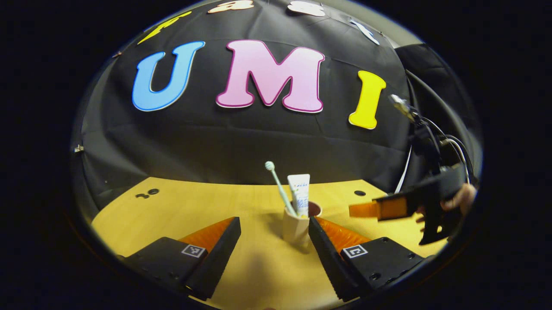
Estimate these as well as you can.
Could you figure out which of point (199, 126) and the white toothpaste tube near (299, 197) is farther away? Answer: point (199, 126)
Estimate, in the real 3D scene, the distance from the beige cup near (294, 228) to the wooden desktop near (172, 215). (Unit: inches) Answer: 12.8
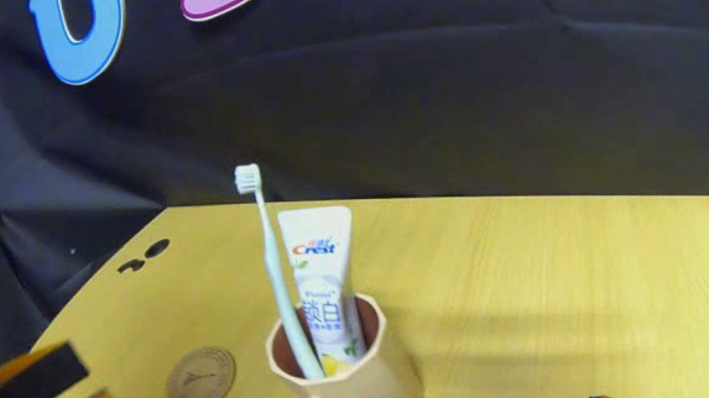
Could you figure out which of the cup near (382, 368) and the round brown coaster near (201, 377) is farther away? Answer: round brown coaster
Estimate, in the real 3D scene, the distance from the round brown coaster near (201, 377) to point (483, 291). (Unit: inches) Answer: 11.9
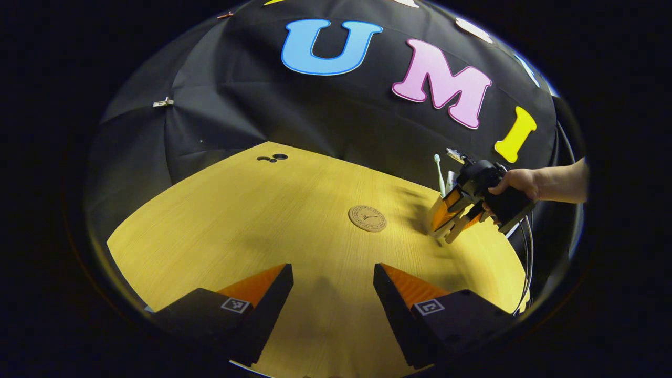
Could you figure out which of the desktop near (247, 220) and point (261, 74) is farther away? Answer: point (261, 74)
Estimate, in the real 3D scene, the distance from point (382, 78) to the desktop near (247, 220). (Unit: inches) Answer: 22.2
